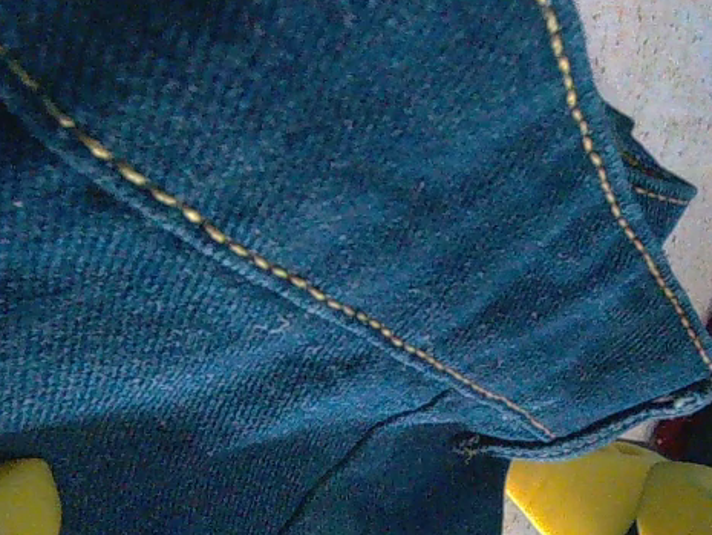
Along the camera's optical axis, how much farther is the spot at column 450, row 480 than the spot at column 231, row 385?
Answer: 74 mm
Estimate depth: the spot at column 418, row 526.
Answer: 174 mm
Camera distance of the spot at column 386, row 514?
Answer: 164 mm
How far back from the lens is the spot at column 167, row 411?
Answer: 104 mm
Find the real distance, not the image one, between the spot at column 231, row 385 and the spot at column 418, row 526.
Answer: 96 mm
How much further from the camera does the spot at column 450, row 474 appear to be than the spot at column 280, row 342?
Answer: 77 mm
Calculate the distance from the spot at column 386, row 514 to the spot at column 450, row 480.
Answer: 27 mm
